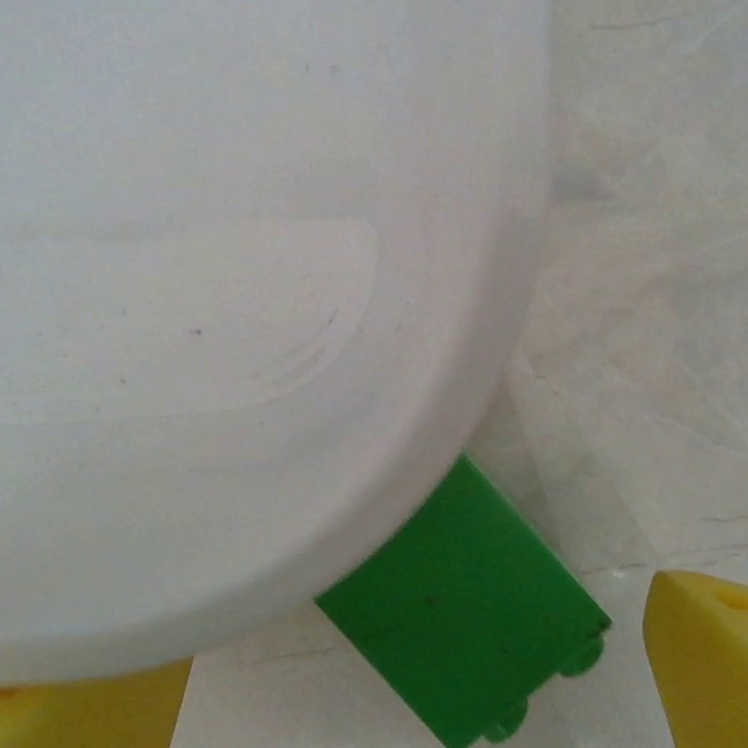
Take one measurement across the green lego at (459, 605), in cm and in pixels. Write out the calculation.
True size ≈ 3.2 cm
Endpoints: (396, 535), (535, 689)
Apparent size = √((535 − 396)² + (689 − 535)²) = 207 px
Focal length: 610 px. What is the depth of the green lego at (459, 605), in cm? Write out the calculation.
Distance = focal length × true size / apparent size = 610 × 3.2 / 207 = 9.4 cm
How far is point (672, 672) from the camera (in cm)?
8.5
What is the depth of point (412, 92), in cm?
11.6
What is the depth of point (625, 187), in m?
0.119
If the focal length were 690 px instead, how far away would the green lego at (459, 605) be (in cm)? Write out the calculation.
Distance = focal length × true size / apparent size = 690 × 3.2 / 207 = 10.7 cm
